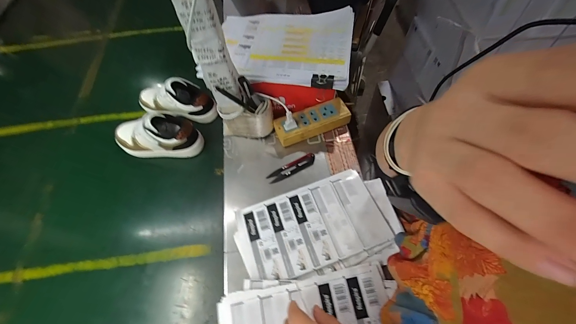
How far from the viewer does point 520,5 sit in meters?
0.529

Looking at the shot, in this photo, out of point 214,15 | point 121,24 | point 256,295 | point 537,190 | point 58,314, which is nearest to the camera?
point 537,190

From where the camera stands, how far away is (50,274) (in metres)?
0.447

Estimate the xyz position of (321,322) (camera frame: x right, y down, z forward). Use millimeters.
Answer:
(37, 177, 277)

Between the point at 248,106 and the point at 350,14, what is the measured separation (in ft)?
0.991

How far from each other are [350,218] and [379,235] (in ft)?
0.177

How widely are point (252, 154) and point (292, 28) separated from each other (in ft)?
0.959

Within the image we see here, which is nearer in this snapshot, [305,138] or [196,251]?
[196,251]

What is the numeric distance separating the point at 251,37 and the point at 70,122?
0.494 meters

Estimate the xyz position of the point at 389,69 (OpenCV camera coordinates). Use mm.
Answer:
(658, -595, 1622)

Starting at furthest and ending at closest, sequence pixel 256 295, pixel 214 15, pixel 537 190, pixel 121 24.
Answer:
pixel 121 24, pixel 256 295, pixel 214 15, pixel 537 190

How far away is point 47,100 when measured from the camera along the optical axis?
41.41 inches

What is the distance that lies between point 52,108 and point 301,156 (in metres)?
1.189

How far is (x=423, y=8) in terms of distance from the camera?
2.776 feet

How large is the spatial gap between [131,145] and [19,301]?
12.58 inches

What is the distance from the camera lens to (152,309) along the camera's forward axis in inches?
16.16

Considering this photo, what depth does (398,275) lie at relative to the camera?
33.9cm

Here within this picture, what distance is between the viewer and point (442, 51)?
70.9 cm

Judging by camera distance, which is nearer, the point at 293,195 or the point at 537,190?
the point at 537,190

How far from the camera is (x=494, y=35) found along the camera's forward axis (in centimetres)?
58.6

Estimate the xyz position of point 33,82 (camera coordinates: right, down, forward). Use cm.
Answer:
(-103.3, -32.2, 101.6)

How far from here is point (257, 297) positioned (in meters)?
0.370

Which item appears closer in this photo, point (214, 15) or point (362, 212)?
point (214, 15)
